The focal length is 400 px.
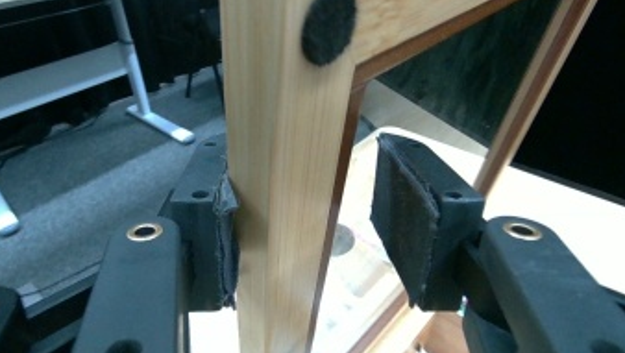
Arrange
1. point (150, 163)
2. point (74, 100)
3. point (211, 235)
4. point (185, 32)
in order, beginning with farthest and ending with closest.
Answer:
point (185, 32) → point (74, 100) → point (150, 163) → point (211, 235)

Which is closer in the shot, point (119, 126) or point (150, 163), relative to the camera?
point (150, 163)

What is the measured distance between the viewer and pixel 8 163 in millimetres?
1686

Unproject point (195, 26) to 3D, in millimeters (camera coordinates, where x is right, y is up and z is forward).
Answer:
(-608, 774, 2029)

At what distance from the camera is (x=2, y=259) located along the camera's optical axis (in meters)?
1.242

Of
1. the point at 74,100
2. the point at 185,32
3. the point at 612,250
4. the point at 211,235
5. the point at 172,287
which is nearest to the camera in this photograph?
the point at 172,287

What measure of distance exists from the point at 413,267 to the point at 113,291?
6.1 centimetres

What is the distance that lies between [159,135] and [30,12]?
73.8cm

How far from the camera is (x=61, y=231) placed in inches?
53.26

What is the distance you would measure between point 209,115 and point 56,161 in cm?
73.7

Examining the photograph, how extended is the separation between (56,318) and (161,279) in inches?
0.82

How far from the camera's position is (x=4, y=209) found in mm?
1389

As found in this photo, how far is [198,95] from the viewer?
7.225 ft

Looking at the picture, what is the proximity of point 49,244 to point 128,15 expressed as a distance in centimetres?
121.1

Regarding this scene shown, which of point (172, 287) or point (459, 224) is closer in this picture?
point (172, 287)

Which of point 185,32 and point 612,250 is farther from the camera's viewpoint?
point 185,32

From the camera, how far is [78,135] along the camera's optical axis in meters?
1.879

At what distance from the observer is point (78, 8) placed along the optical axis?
1.741 metres

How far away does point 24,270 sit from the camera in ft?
3.965

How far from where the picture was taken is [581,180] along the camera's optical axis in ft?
1.707

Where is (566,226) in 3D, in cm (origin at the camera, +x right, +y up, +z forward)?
(26.9, -5.3, 44.7)

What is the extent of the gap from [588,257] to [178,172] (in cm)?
148.6

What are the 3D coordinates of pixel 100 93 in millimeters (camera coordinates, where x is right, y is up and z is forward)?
(-1121, 441, 2036)
